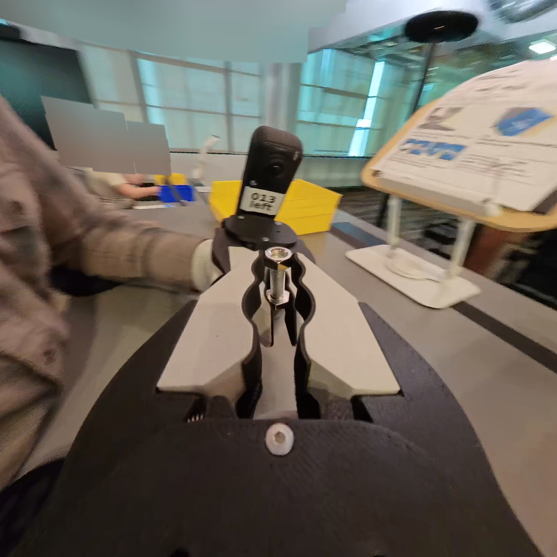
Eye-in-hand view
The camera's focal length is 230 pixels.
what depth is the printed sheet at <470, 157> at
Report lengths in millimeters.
383

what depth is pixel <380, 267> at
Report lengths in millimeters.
502

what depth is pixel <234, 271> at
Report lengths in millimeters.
113

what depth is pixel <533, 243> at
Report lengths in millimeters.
1592

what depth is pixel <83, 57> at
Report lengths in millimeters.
3486

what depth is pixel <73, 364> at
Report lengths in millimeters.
264

